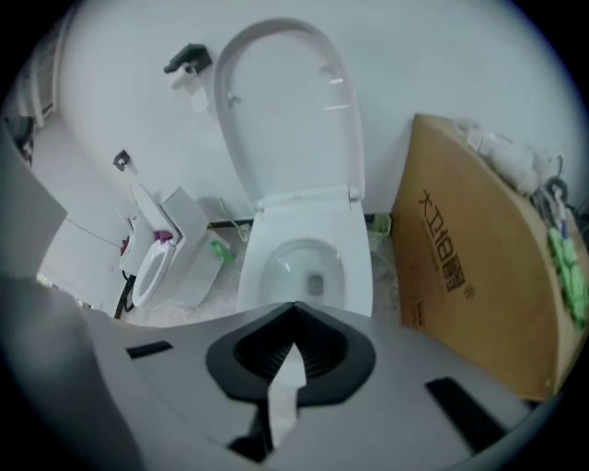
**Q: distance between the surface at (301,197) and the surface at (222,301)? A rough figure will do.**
Approximately 839 millimeters.

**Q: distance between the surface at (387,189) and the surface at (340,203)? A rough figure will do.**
Approximately 415 millimeters.

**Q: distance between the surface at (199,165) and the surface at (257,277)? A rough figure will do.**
Approximately 784 millimeters.

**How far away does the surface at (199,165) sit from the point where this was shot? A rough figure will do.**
Approximately 693 millimeters.

